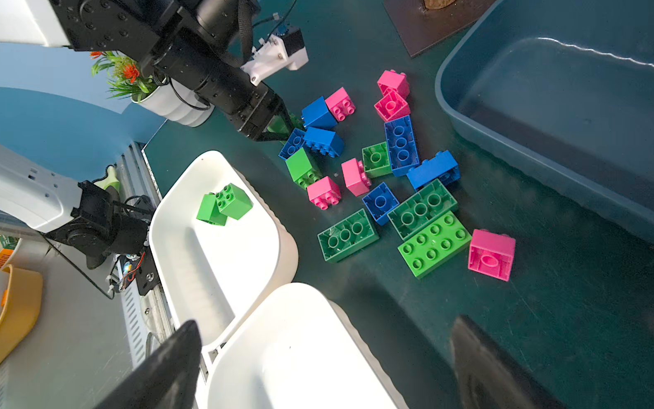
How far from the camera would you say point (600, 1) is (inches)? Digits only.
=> 9.5
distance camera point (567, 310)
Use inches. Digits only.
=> 9.3
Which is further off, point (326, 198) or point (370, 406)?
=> point (326, 198)
